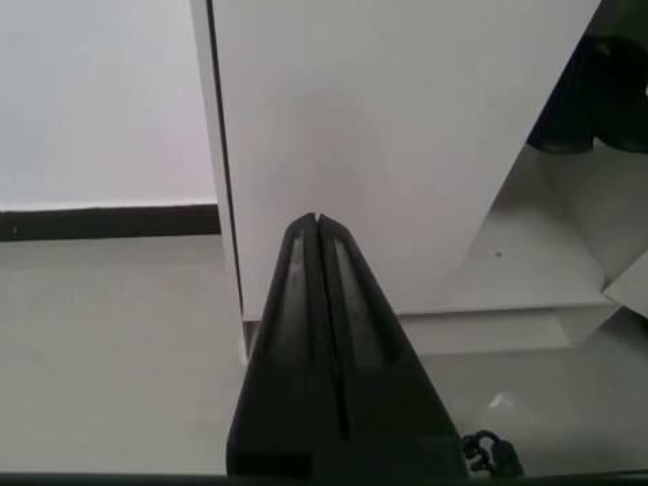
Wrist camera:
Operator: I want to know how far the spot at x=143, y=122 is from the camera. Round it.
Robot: 20 inches.
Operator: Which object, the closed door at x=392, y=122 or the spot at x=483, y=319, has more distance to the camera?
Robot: The spot at x=483, y=319.
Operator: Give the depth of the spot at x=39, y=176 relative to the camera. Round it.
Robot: 21 inches.
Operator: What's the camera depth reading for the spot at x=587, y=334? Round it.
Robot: 23 inches.
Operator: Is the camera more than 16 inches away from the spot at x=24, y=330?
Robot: Yes.
